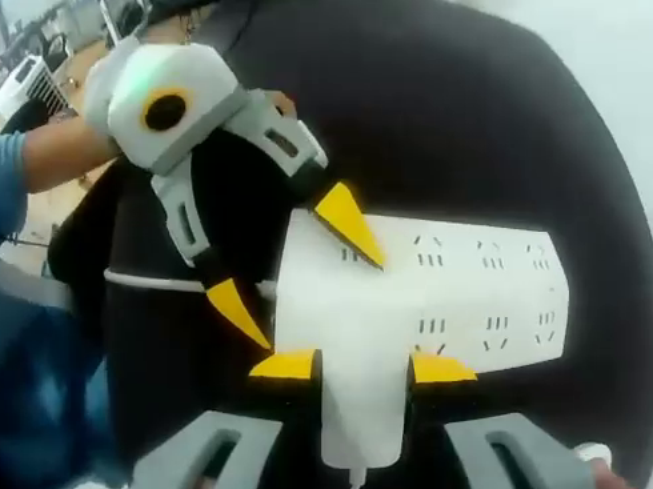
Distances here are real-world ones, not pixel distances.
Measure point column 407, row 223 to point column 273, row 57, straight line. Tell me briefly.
~24.2 cm

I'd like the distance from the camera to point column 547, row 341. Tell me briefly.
Somewhere near 14.7 cm.

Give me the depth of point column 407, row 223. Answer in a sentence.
The depth is 17.2 cm.

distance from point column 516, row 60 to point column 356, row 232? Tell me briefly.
Best guess: 43.6 cm.

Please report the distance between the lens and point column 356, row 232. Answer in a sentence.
Point column 356, row 232 sits about 14.3 cm away.

